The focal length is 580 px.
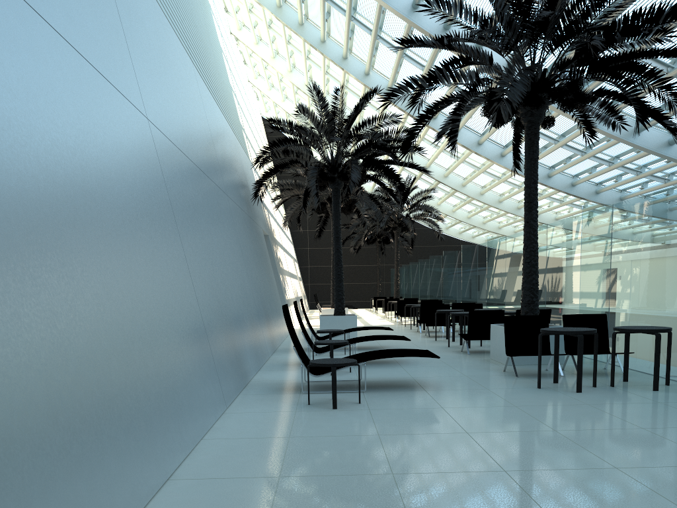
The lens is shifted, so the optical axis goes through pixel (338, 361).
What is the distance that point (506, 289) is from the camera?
15.3m

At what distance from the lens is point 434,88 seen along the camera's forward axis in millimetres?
9961

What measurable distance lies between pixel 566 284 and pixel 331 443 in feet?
26.7

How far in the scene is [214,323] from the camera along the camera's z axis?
7.09 metres

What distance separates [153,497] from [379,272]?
34.1 meters

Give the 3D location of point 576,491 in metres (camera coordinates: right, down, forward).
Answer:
(1.55, 0.85, 3.75)

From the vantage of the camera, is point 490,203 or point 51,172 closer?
point 51,172

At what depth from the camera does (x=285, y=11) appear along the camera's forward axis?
2042 centimetres

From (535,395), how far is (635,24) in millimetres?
5975

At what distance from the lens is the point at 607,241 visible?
31.4 ft

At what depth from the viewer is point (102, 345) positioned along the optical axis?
3584 mm

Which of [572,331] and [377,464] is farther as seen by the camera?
[572,331]

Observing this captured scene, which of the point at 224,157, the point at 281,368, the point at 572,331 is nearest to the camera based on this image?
the point at 572,331

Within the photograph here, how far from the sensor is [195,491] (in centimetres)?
390

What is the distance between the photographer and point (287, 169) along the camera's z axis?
52.1 ft

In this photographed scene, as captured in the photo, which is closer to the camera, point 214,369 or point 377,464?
point 377,464

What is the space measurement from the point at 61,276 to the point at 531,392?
5.74 metres

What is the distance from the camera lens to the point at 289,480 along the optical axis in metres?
4.09

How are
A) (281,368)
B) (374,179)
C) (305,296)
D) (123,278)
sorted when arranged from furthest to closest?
(305,296) → (374,179) → (281,368) → (123,278)

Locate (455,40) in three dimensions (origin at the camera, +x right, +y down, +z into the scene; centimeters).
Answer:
(195, -536, 964)

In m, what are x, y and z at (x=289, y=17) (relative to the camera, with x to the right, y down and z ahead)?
(-1.75, -12.18, 20.44)

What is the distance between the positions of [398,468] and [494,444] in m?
1.09

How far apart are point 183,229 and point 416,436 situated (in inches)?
143
